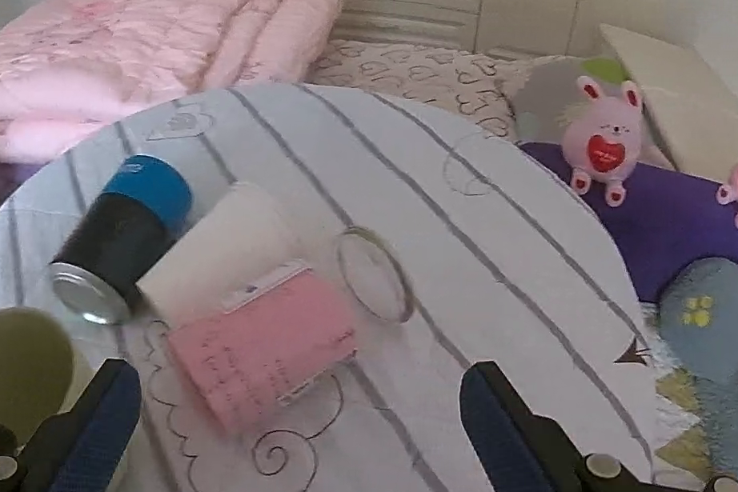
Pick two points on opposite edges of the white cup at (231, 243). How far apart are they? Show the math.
True size ≈ 9.6 cm
Opposite edges: (146, 298), (283, 210)
Apparent size = √((283 - 146)² + (298 - 210)²) = 163 px
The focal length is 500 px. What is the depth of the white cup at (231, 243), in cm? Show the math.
Distance = focal length · true size / apparent size = 500 · 9.6 / 163 = 29.4 cm
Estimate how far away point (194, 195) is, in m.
0.402
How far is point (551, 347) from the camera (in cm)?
28.5
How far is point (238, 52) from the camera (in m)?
1.067
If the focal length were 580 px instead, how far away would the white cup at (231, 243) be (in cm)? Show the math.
Distance = focal length · true size / apparent size = 580 · 9.6 / 163 = 34.2 cm
